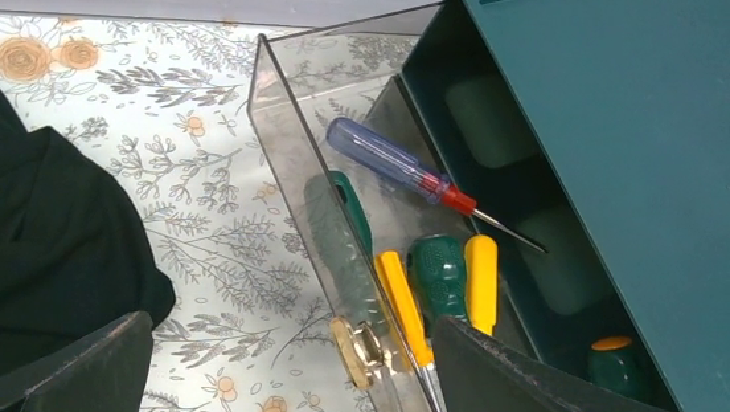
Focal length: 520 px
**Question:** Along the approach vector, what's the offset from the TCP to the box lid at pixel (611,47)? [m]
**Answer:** 0.212 meters or so.

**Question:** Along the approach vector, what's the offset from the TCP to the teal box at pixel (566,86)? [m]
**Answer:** 0.179 meters or so.

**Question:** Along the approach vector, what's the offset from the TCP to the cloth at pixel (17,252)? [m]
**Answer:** 0.120 meters or so.

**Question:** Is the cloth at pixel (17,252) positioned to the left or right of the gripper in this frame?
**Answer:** left

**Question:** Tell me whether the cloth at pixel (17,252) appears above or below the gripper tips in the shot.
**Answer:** The cloth at pixel (17,252) appears above the gripper tips in the shot.

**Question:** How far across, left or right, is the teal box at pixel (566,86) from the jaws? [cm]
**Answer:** It's 15.1 centimeters right.

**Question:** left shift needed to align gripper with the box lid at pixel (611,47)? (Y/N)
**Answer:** N

